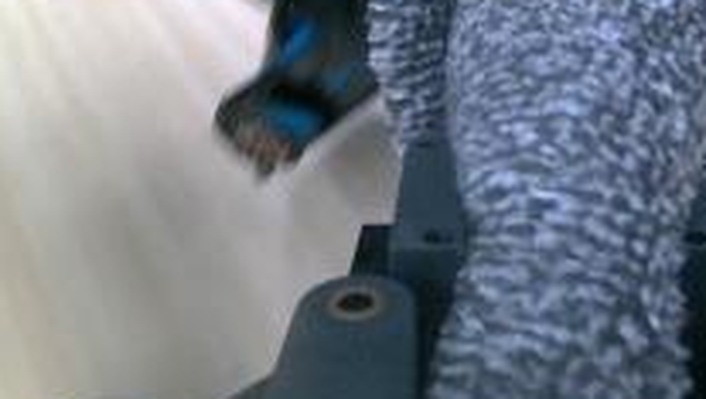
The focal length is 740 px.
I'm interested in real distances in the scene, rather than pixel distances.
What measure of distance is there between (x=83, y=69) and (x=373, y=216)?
0.159 m

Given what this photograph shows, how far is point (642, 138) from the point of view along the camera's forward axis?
0.223 feet

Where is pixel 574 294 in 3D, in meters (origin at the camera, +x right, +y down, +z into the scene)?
(0.019, 0.008, 0.063)

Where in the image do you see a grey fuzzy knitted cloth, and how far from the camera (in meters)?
(601, 158), 0.067 meters

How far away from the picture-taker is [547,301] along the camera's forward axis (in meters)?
0.064

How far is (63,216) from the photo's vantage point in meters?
0.288

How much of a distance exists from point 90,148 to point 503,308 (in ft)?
0.871

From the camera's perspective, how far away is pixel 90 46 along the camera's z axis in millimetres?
339

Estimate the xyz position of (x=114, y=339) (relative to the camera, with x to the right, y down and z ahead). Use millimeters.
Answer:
(-74, 43, 252)

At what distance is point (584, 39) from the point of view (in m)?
0.071

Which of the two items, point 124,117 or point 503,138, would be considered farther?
point 124,117

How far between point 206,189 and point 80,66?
0.332 ft

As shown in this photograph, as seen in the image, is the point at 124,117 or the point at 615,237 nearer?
the point at 615,237

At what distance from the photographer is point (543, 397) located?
0.197ft

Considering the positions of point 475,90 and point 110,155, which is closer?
point 475,90

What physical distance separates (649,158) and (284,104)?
13.3cm

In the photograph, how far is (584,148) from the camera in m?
0.068

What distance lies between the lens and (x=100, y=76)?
32.6 centimetres
